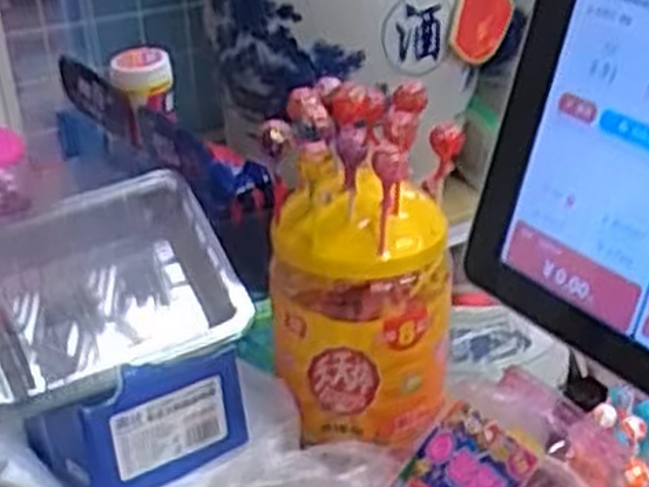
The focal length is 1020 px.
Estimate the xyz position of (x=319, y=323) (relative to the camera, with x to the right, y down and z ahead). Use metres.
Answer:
(-0.003, 0.061, 0.774)

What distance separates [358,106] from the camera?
0.755 metres

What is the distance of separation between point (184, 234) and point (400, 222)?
0.197 m

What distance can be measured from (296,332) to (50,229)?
21.6cm

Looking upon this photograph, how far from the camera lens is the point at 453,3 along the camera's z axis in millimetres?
1305

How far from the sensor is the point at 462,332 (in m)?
1.564

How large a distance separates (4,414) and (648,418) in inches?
48.36

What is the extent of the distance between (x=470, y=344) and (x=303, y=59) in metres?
0.527

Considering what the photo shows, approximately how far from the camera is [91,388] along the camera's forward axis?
76.2 centimetres

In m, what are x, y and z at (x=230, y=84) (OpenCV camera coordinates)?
(-0.122, -0.205, 1.387)

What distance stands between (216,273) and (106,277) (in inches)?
3.52

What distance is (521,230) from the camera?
46.3cm

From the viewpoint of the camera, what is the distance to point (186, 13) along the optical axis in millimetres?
1564

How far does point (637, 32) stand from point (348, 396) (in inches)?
17.58

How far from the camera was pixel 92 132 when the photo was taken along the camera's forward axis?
1.095 meters

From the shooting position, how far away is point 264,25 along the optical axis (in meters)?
1.279

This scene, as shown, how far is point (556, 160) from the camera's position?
452mm

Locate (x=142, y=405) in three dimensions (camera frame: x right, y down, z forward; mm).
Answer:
(-126, 112, 709)
